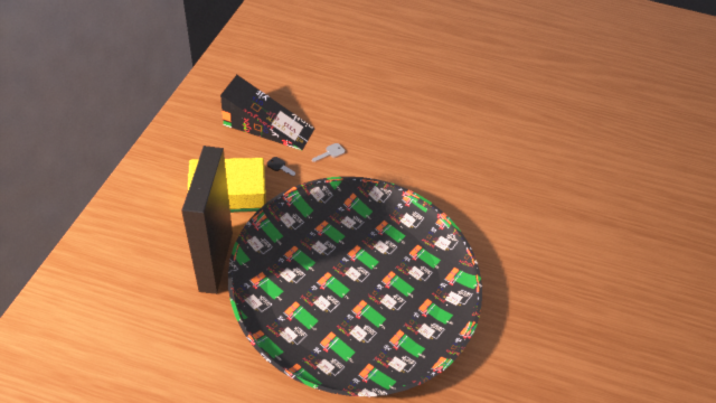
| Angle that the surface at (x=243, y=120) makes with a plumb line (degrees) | 0 deg |
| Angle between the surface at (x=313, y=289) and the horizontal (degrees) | 0 deg |
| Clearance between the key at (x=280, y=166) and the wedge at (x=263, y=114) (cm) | 2.7 centimeters |
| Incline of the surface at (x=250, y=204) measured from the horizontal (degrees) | 90 deg |
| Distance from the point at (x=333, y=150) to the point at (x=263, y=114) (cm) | 10.4 centimeters |
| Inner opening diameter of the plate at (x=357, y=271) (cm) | 26.8 centimeters |
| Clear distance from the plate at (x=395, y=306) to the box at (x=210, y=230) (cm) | 0.9 centimeters |
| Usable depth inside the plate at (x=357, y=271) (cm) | 2.0 centimeters |
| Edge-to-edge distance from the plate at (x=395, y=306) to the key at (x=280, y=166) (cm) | 4.0 centimeters |
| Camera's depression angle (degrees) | 50 deg |
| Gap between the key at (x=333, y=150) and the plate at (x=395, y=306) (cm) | 5.5 centimeters |
